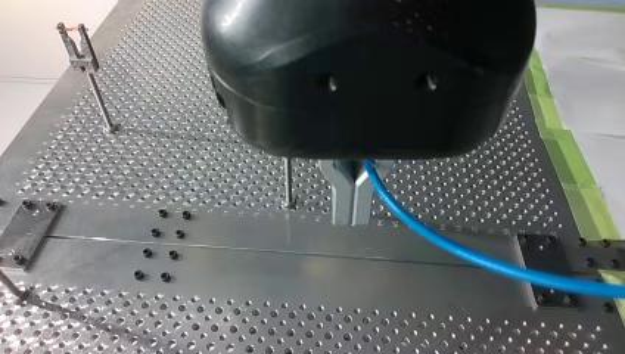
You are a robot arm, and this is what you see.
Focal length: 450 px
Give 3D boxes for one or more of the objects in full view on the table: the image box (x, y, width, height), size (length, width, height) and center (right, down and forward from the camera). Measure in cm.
1. thin metal post: [283, 158, 12, 50], [1.6, 1.3, 6.7], [-3.0, 1.1, 57.1] cm

